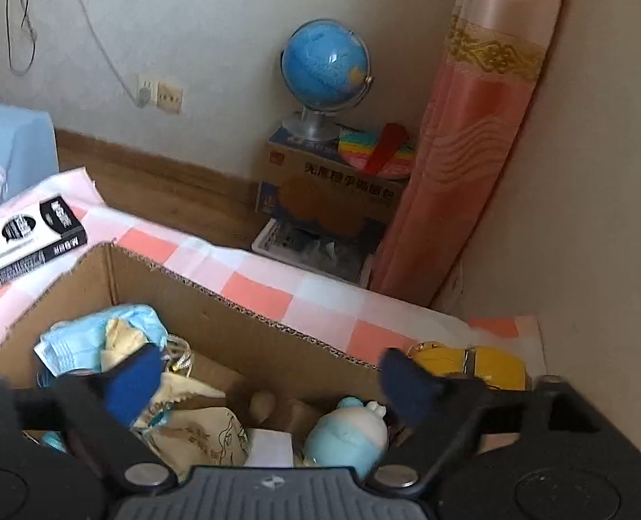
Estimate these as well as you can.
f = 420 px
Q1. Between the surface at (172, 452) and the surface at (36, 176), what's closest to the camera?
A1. the surface at (172, 452)

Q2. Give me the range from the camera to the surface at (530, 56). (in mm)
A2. 536 mm

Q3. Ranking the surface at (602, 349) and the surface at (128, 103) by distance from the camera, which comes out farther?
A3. the surface at (128, 103)

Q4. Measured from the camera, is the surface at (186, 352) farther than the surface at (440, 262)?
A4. no

